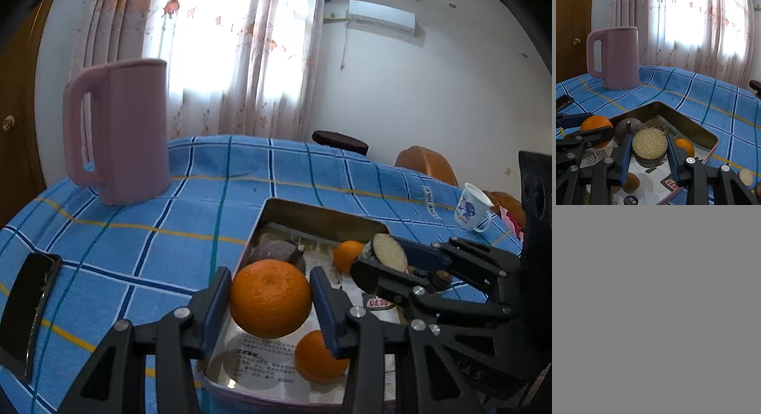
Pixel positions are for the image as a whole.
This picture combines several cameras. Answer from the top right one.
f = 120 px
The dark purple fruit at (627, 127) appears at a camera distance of 16.7 cm.
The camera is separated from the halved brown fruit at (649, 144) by 10.2 cm.
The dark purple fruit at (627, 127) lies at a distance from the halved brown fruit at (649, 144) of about 7.5 cm.
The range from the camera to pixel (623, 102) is 31.5 cm.
